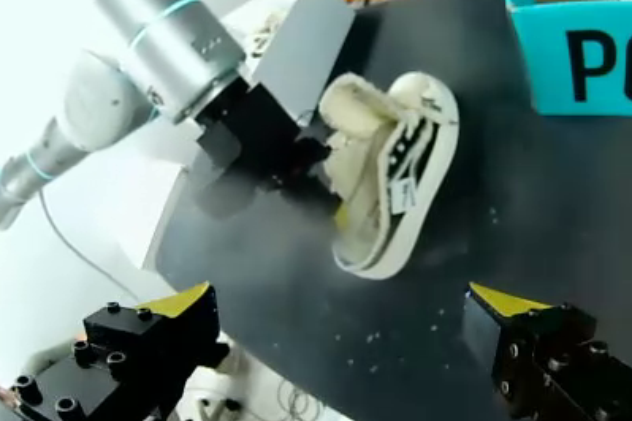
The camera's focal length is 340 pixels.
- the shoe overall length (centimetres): 18.9
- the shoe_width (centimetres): 13.5
